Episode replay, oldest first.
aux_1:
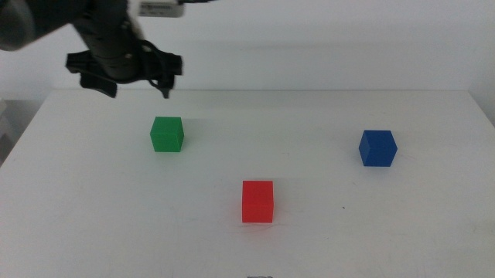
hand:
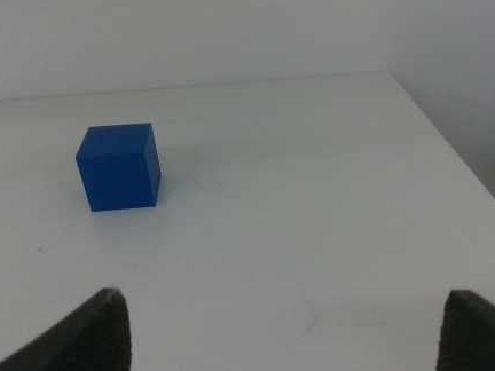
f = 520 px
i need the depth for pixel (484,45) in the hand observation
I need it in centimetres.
63.0 centimeters
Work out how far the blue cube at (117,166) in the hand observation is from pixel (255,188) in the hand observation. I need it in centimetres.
11.3 centimeters
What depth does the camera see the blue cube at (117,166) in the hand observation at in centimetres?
39.2 centimeters
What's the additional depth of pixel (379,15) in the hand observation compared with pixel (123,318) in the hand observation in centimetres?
48.9 centimeters
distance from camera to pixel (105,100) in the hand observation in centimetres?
61.1 centimeters
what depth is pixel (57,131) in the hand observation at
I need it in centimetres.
54.4 centimeters
